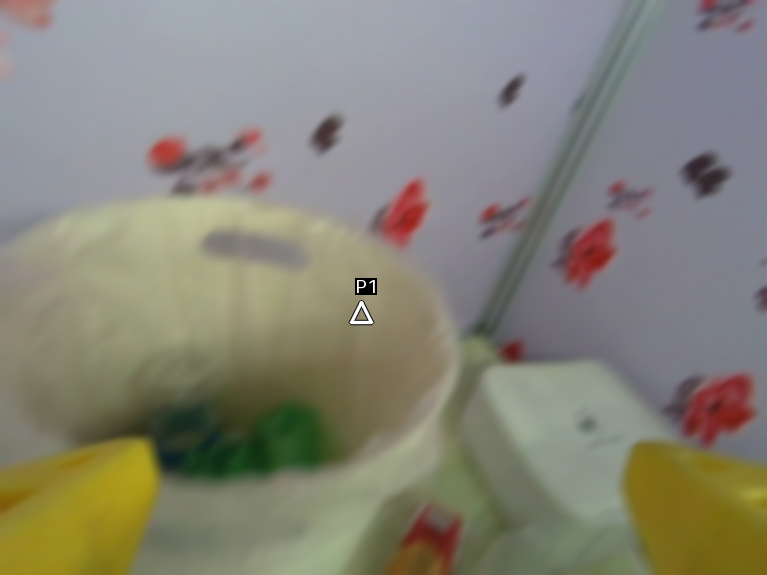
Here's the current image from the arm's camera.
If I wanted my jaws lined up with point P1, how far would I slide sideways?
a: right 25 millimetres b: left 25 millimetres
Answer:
b: left 25 millimetres
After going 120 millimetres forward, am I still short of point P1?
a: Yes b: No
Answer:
a: Yes
